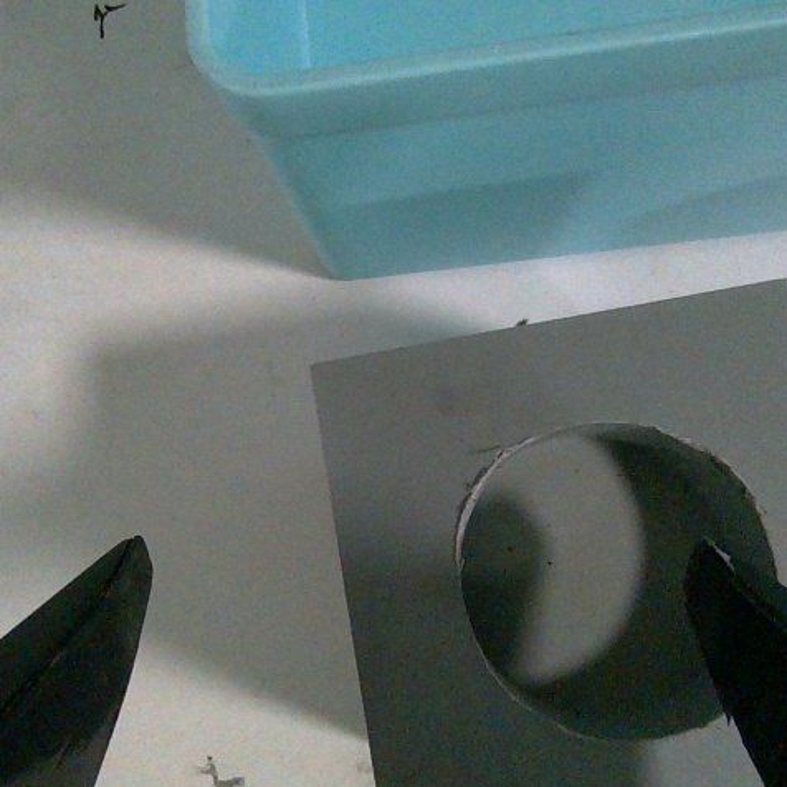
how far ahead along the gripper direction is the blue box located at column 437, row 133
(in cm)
5.3
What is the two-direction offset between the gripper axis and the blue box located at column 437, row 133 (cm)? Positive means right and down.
0.9, -5.2
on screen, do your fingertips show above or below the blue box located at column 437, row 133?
below
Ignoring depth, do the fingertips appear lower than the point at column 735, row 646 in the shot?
no
